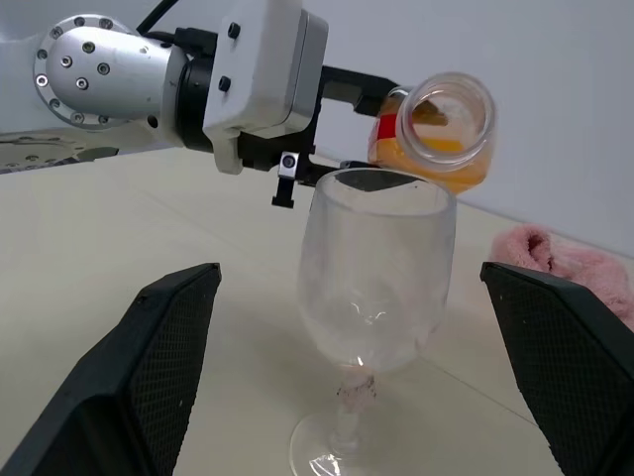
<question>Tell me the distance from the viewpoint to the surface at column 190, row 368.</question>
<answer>The depth is 8.0 cm.</answer>
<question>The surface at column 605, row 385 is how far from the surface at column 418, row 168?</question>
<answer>Roughly 13.5 cm in a straight line.</answer>
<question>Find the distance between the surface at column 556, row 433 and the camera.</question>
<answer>Around 7.2 cm.</answer>
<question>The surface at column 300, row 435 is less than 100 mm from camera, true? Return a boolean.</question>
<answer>False</answer>
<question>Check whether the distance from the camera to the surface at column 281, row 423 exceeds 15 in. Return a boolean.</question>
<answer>False</answer>
